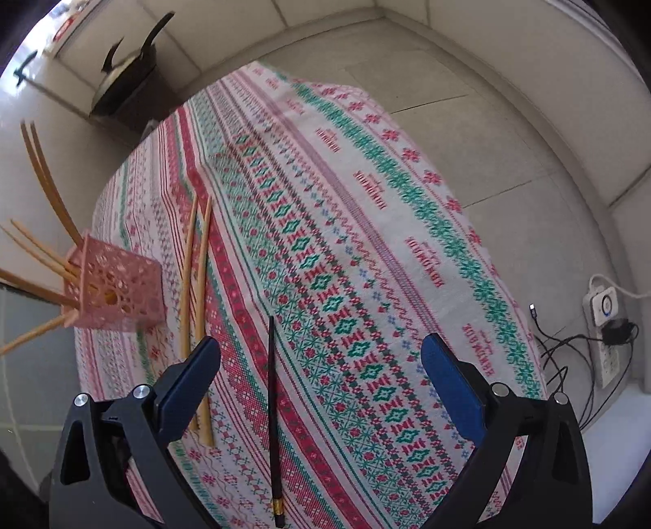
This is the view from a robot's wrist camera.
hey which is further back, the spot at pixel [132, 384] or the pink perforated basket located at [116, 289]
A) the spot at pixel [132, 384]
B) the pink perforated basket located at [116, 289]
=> A
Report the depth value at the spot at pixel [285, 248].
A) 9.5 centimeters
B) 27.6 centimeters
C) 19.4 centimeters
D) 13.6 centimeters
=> C
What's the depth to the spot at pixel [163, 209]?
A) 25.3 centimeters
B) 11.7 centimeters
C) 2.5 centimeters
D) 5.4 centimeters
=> A
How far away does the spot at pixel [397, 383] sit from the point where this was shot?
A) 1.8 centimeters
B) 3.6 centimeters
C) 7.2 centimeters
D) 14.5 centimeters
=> D
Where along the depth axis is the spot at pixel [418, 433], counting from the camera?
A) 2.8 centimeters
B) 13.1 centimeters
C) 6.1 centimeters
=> B
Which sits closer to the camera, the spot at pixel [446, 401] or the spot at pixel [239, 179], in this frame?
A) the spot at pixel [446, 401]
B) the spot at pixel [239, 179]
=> A
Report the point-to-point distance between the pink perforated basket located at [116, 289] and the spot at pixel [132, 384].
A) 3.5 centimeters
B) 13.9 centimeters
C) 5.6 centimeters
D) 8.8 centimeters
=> B
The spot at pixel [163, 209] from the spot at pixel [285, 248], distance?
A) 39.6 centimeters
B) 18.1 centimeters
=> B
